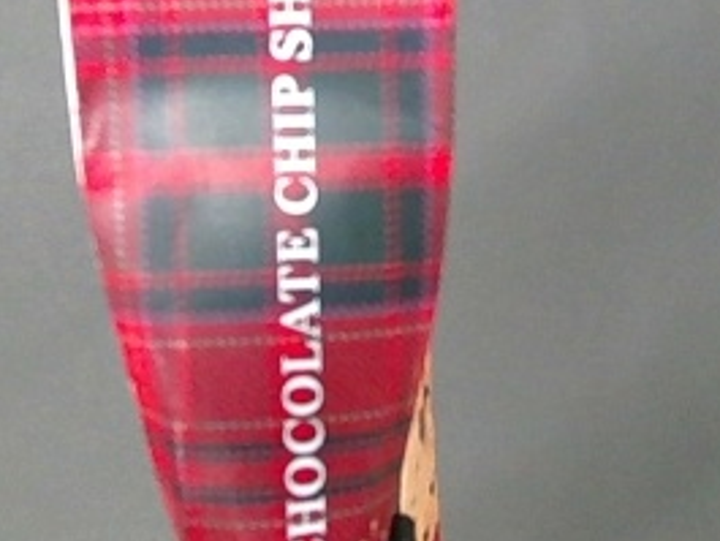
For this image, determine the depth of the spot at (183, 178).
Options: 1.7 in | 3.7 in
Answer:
3.7 in
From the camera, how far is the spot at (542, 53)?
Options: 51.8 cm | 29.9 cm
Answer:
51.8 cm
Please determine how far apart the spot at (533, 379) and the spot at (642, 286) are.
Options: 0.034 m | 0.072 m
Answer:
0.072 m
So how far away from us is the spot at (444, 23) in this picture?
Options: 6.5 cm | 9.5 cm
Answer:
9.5 cm
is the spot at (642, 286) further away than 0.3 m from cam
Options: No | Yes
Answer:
Yes
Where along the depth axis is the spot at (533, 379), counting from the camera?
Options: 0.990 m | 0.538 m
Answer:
0.538 m
